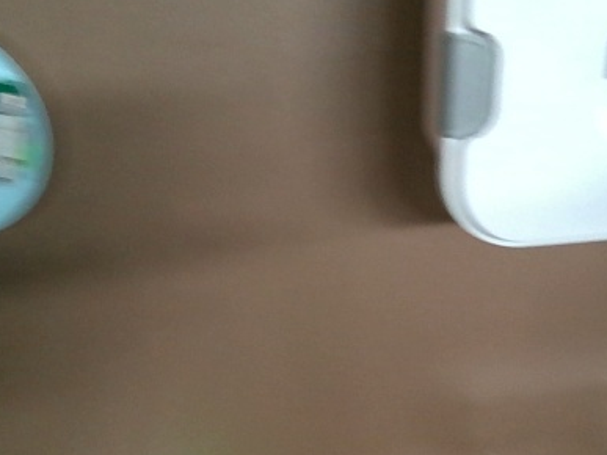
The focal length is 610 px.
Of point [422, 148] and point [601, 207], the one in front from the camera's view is point [601, 207].
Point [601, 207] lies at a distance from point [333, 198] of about 23cm.
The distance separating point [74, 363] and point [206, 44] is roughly 34cm.
